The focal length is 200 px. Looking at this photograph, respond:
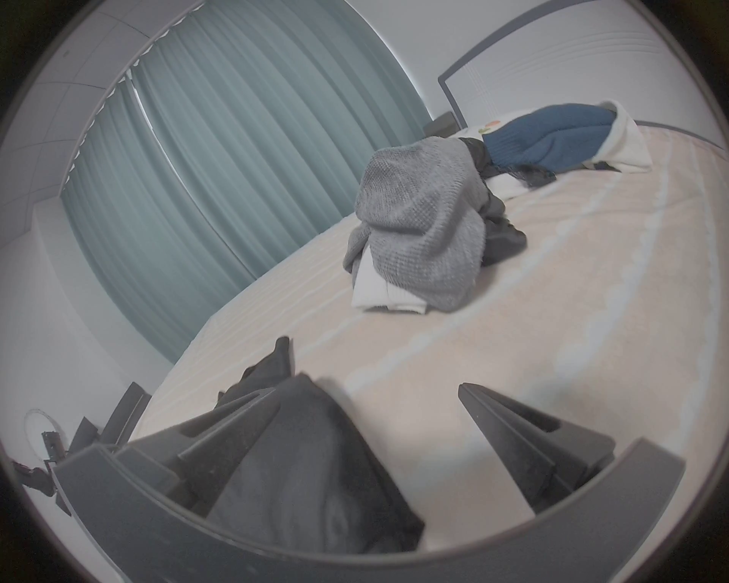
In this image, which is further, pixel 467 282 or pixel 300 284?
pixel 300 284

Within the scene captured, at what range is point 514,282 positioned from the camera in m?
0.125

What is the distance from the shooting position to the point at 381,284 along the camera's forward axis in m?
0.169

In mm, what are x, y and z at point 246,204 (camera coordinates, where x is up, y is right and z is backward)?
(582, -776, -1121)

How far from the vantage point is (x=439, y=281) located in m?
0.122

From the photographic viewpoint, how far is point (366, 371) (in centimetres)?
14.1

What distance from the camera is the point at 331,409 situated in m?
0.110

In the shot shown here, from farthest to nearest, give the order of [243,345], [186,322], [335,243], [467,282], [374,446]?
[186,322] > [335,243] > [243,345] > [467,282] > [374,446]

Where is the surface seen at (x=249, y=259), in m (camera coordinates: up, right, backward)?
(0.237, -0.824, -1.283)

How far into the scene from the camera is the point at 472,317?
0.127m

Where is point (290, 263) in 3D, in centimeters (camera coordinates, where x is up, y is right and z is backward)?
(11.8, -30.0, -77.0)

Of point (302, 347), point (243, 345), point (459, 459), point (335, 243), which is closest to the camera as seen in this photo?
point (459, 459)

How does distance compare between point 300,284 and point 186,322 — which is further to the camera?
point 186,322

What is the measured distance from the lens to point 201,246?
1173 mm

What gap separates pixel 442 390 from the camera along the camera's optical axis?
100 mm

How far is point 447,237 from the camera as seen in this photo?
4.68 inches

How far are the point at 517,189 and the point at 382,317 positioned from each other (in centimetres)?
26.9

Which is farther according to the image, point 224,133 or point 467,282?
point 224,133

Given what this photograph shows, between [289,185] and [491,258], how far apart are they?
4.303ft

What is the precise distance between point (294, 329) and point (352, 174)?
120.8 centimetres

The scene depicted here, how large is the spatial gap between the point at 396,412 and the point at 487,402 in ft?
0.182

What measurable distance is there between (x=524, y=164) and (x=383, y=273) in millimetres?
290

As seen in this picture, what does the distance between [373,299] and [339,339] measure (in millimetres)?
54
